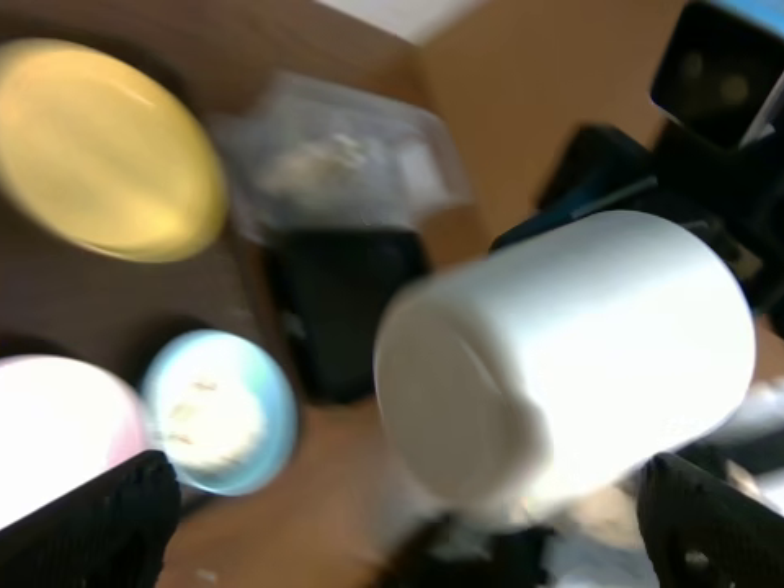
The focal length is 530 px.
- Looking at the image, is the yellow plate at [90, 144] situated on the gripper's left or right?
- That's left.
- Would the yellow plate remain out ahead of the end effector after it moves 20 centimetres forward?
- yes
